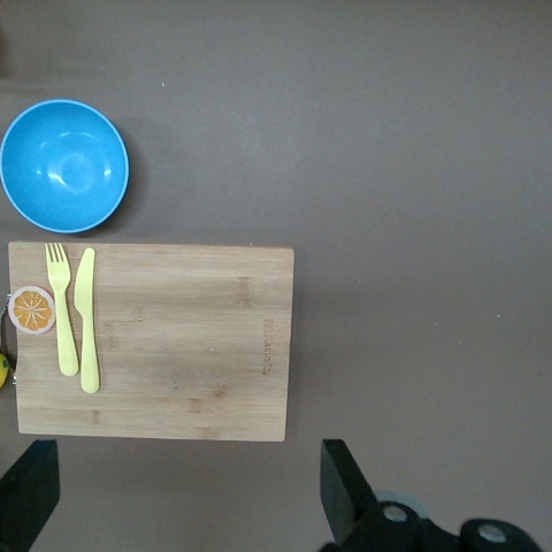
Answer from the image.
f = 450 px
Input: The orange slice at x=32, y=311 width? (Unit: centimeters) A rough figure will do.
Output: Approximately 5 centimeters.
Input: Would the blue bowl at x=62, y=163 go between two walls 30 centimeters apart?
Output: Yes.
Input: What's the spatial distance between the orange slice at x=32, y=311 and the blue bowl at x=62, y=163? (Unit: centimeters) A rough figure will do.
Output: Approximately 17 centimeters.
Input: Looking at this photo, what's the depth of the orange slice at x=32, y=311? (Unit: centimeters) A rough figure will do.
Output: Approximately 52 centimeters.
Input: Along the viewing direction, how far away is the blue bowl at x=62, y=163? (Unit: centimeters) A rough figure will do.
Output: Approximately 50 centimeters.
